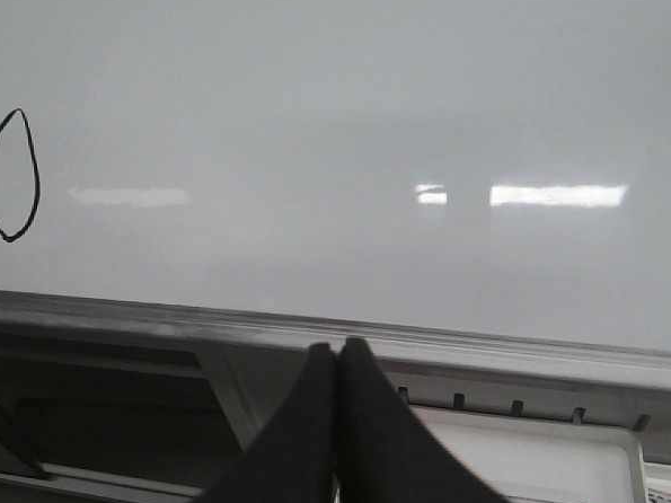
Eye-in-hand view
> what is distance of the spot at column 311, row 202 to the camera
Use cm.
Approx. 29.1 centimetres
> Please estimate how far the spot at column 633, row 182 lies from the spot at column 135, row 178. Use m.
Approx. 0.256 metres
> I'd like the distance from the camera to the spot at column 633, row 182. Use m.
Approx. 0.252 metres
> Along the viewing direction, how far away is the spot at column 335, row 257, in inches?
Approx. 11.5 inches
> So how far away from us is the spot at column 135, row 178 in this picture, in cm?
Approx. 31.3 centimetres
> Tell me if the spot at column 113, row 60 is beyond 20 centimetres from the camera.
Yes
